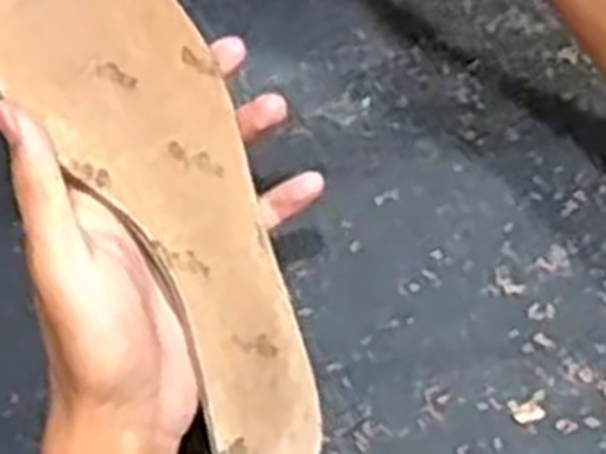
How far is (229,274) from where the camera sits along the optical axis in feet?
1.591

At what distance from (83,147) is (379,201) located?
0.161 metres

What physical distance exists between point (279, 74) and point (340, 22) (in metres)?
0.040

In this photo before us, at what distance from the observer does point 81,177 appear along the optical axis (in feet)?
1.466

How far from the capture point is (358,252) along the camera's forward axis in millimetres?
555

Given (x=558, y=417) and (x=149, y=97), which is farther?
(x=558, y=417)

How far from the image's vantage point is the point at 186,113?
1.576 ft

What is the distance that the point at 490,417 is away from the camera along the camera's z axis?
21.32 inches

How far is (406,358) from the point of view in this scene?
54.7cm

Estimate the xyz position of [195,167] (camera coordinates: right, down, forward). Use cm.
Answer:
(-4.0, -2.2, 47.9)

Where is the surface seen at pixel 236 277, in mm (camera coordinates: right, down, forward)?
(-25, 19, 488)

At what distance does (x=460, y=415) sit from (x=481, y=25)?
0.630 ft

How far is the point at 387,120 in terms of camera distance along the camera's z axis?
596 millimetres

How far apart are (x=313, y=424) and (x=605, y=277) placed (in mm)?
144

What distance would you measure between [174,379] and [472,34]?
0.250 meters

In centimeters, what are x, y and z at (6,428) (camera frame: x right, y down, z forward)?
(-12.1, 8.2, 52.6)

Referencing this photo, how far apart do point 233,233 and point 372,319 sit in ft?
0.291

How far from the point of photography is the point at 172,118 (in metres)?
0.475

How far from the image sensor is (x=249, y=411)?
48.8 centimetres
